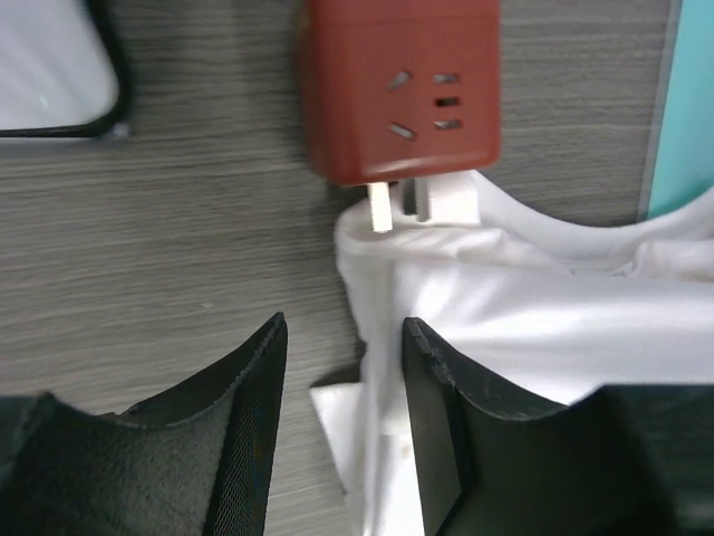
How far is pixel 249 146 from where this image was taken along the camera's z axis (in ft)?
0.55

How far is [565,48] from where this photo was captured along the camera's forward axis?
0.19m

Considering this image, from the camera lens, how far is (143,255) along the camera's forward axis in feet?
0.56

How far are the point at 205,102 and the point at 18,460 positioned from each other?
15.2 cm

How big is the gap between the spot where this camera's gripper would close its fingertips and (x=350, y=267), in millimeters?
31

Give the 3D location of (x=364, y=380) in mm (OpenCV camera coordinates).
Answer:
(3, 50, 201)

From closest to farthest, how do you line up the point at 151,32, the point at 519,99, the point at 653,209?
the point at 151,32
the point at 519,99
the point at 653,209

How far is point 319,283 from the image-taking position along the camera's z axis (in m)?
0.19

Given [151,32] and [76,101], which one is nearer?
[76,101]

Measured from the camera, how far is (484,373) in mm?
94

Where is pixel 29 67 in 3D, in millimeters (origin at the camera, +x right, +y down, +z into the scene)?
(-86, -53, 114)

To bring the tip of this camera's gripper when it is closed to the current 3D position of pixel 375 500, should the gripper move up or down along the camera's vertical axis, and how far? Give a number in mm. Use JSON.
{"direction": "down", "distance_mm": 77}

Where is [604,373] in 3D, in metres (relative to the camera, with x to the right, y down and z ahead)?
(0.100, 0.042, 0.176)

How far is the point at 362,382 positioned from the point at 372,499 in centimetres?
4.9

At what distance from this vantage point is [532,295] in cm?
17.0

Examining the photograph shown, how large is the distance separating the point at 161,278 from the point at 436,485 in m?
0.13

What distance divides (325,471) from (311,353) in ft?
0.22

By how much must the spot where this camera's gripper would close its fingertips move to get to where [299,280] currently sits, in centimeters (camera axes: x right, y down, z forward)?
(-2.2, -1.4, 3.8)

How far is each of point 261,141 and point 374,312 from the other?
7.9cm

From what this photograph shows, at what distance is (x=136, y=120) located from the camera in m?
0.16

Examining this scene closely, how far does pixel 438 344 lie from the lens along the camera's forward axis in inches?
4.46

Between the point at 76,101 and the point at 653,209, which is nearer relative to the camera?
the point at 76,101

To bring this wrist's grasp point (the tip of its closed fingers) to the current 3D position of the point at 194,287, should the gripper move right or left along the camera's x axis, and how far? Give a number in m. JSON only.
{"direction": "left", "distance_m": 0.063}

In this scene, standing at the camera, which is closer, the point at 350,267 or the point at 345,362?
the point at 350,267

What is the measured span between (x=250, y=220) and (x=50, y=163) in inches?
2.82

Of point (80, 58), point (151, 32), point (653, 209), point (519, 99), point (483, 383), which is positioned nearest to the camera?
point (483, 383)

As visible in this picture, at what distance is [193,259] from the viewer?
174 millimetres
